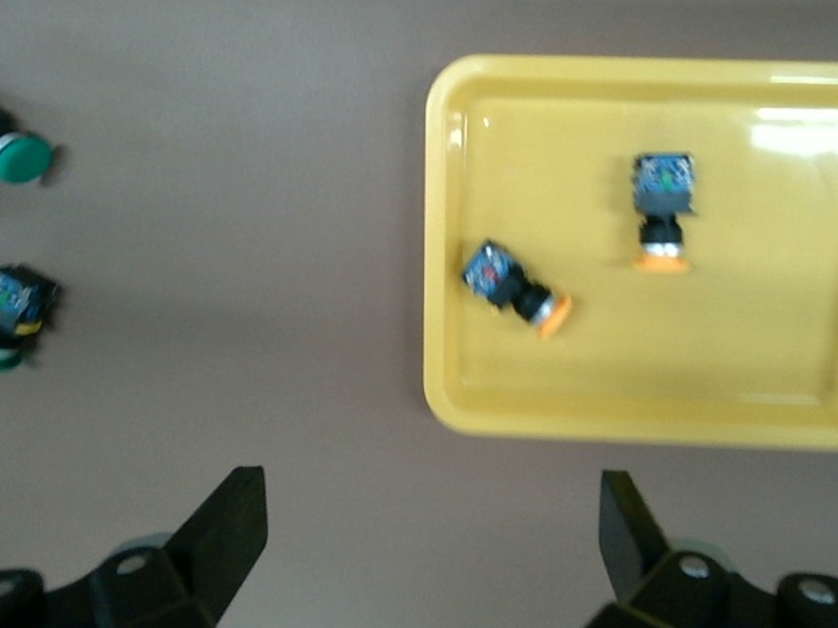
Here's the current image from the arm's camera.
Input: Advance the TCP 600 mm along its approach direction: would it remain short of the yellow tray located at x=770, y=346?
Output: no
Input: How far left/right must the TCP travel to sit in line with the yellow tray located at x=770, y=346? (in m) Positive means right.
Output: 0.233
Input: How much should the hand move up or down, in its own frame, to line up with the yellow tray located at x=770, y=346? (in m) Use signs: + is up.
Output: -0.024
